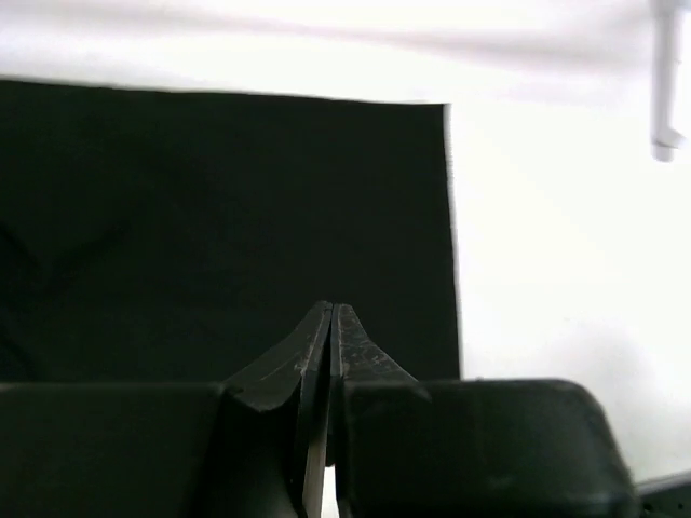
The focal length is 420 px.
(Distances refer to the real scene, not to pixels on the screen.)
Question: How far are the spot at (16,239) and the spot at (152,116) from each other?
Answer: 129 mm.

Question: Which object lies further away from the lens, the spot at (93,491) or the spot at (354,104)?
Answer: The spot at (354,104).

Question: Give me the range from the camera to the spot at (663,396).
Answer: 457 mm.

